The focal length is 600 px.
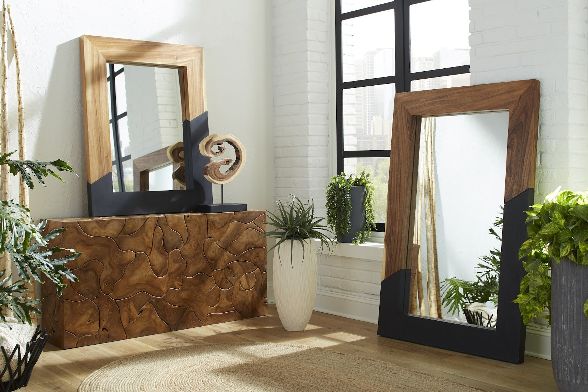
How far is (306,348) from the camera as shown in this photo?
11.9 feet

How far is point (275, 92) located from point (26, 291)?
2.49 meters

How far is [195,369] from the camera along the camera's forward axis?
3.21 metres

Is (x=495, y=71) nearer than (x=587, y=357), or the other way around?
(x=587, y=357)

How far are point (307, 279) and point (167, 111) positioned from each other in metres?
1.56

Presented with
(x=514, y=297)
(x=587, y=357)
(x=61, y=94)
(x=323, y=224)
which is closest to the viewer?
(x=587, y=357)

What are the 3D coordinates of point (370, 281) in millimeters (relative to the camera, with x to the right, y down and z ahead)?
(556, 624, 4367)

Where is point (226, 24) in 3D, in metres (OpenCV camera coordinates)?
(-0.54, -1.37, 4.80)

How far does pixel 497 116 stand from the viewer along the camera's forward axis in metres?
3.54

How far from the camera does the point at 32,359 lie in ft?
9.62

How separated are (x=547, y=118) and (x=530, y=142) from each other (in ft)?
0.59

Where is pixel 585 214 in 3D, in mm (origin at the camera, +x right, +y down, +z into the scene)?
(1300, 84, 2670)

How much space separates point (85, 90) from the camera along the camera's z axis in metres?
3.94

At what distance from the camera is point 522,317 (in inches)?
129

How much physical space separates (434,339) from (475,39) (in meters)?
1.85

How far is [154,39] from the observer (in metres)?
4.39

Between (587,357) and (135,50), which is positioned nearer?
(587,357)

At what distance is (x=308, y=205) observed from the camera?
4.60m

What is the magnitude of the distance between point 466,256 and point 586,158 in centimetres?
88

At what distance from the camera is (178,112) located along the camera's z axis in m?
4.37

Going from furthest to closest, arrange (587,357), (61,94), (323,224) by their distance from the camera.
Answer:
1. (323,224)
2. (61,94)
3. (587,357)

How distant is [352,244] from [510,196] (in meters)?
1.32
